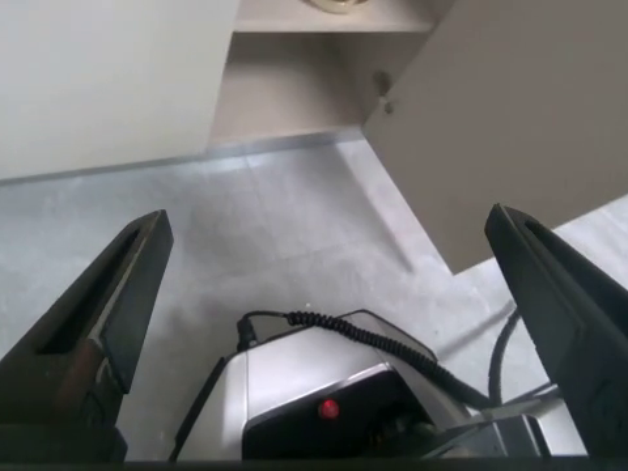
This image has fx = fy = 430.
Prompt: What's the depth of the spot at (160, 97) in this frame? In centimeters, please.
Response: About 63.7 cm from the camera.

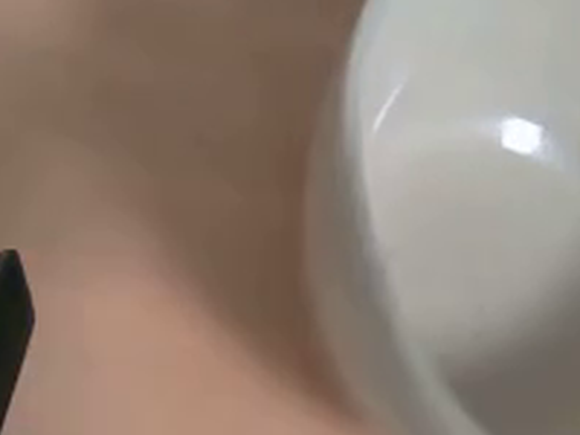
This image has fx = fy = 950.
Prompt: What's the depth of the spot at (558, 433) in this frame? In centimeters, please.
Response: About 20.6 cm from the camera.

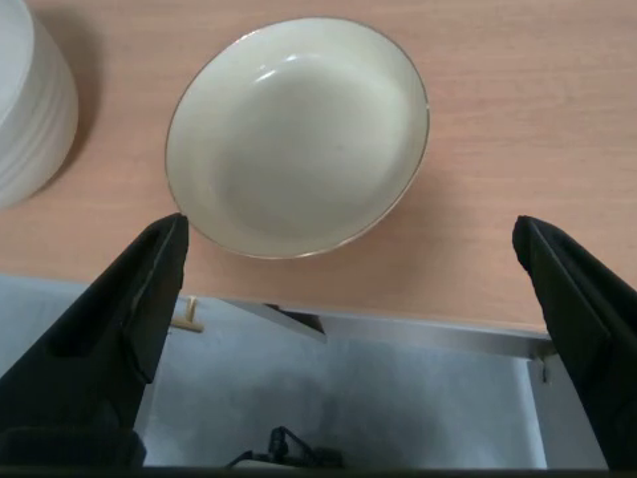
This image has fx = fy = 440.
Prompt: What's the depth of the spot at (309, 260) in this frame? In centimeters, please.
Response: About 23.4 cm from the camera.

